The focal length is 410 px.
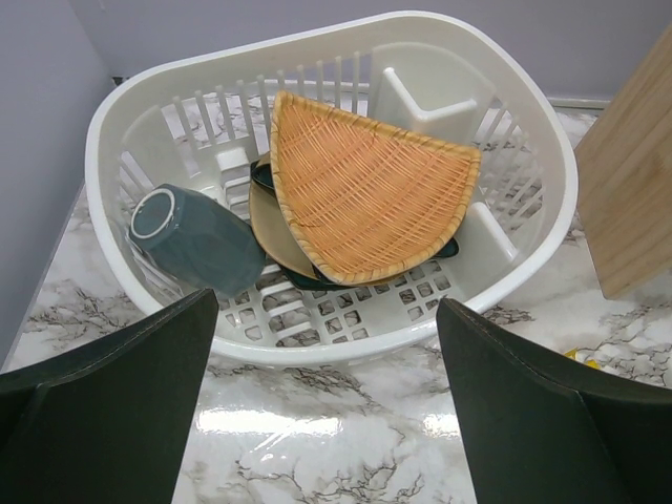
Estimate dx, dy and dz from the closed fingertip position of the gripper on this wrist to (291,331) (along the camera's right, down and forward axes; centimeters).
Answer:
(-3.8, 5.1, 23.7)

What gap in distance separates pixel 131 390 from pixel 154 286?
253 mm

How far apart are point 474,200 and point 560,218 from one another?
0.195m

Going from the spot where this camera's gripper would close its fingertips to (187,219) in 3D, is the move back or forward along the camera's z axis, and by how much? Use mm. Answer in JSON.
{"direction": "forward", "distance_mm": 186}

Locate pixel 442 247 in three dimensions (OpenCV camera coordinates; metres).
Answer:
(0.102, -0.010, 0.406)

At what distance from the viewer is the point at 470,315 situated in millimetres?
122

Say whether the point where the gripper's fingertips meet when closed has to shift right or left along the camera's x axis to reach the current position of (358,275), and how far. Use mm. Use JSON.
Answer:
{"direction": "right", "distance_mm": 23}

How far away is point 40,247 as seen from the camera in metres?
0.479

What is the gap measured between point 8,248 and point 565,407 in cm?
54.5

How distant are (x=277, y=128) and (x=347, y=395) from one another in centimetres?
27.6

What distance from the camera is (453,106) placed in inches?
17.82

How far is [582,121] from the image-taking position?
1.971 ft

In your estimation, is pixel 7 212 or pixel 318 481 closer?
pixel 318 481

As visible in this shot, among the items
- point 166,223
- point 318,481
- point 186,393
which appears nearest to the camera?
point 186,393

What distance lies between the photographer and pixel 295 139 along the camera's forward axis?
431mm

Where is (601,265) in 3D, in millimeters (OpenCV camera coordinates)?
(304, 9, 472)

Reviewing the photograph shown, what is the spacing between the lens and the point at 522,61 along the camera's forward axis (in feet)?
1.905

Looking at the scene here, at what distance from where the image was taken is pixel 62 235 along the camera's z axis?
0.493 meters

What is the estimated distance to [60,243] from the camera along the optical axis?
1.582 ft

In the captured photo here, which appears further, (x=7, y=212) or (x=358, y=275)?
(x=7, y=212)

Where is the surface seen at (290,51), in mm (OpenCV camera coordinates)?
(-50, -210, 418)

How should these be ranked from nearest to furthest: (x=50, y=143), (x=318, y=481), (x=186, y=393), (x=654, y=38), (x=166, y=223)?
1. (x=186, y=393)
2. (x=166, y=223)
3. (x=318, y=481)
4. (x=50, y=143)
5. (x=654, y=38)

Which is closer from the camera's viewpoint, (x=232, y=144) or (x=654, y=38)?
(x=232, y=144)

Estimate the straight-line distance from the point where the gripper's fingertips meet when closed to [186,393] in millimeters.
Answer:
52

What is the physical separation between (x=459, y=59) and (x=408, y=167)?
0.429 ft

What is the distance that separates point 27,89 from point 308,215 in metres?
0.368

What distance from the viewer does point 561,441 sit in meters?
0.066
